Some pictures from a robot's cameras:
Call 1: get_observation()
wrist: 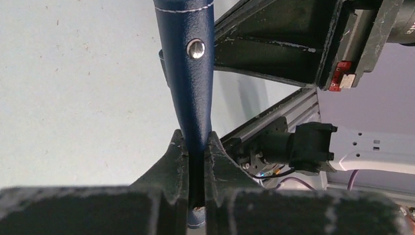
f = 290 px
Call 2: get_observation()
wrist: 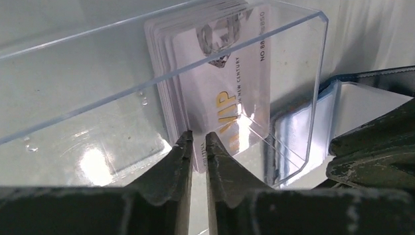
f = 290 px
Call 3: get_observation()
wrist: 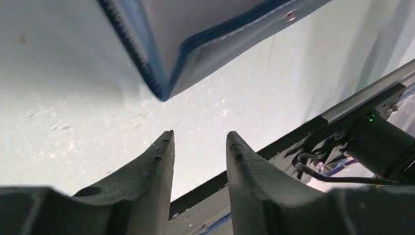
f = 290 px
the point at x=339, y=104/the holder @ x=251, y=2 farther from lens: point at x=339, y=104
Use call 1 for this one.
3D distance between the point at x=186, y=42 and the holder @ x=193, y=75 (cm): 1.2
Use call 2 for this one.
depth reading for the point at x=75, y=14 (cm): 12.0
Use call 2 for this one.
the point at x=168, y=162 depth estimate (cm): 10.1
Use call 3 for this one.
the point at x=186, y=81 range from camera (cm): 15.3
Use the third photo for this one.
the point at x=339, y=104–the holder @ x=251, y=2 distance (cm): 21.3
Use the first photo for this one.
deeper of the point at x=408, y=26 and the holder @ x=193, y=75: point at x=408, y=26
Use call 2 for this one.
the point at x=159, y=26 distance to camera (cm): 13.1
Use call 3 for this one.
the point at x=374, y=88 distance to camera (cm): 35.2
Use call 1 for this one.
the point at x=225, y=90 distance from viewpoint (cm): 51.0
